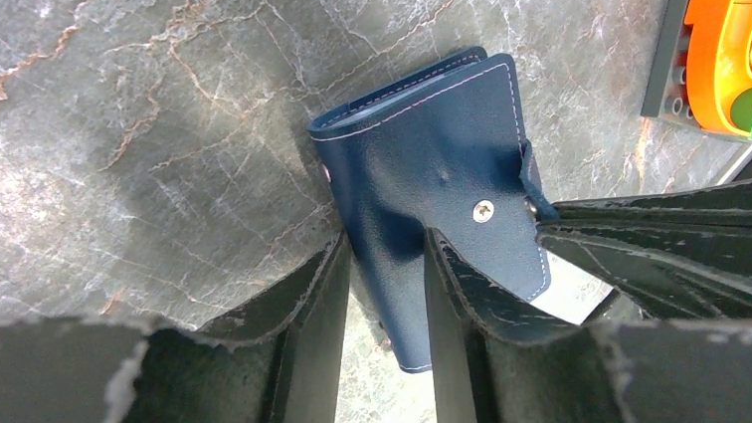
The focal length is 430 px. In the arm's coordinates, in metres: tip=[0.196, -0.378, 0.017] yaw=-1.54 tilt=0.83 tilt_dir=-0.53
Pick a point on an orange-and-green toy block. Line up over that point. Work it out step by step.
Orange-and-green toy block: pixel (737, 45)
Going straight down, the gripper lands at: (384, 239)
Gap right in the image ≈ 0.197 m
Gap up in the image ≈ 0.073 m
Image right, in the arm's axes = (cos(yaw), sin(yaw)) = (cos(-1.54), sin(-1.54)) = (0.031, -1.000)
Image up, in the arm's axes = (-sin(yaw), cos(yaw)) = (1.000, 0.031)
Move = gap right × image right + gap up × image up = 0.197 × (0.031, -1.000) + 0.073 × (1.000, 0.031) = (0.079, -0.195) m
New position = tip + move = (0.196, -0.378) + (0.079, -0.195) = (0.275, -0.573) m
Length of the move = √(0.079² + (-0.195)²) = 0.210 m
Already lined up (within 0.02 m)? 0.210 ≥ 0.02, so no
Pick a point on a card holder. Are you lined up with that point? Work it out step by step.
Card holder: pixel (429, 173)
Going straight down, the gripper lands at: (384, 239)
Gap right in the image ≈ 0.013 m
Gap up in the image ≈ 0.024 m
Image right, in the arm's axes = (cos(yaw), sin(yaw)) = (cos(-1.54), sin(-1.54)) = (0.031, -1.000)
Image up, in the arm's axes = (-sin(yaw), cos(yaw)) = (1.000, 0.031)
Move = gap right × image right + gap up × image up = 0.013 × (0.031, -1.000) + 0.024 × (1.000, 0.031) = (0.024, -0.012) m
New position = tip + move = (0.196, -0.378) + (0.024, -0.012) = (0.220, -0.390) m
Length of the move = √(0.024² + (-0.012)²) = 0.027 m
Lined up (within 0.02 m)? 0.027 ≥ 0.02, so no
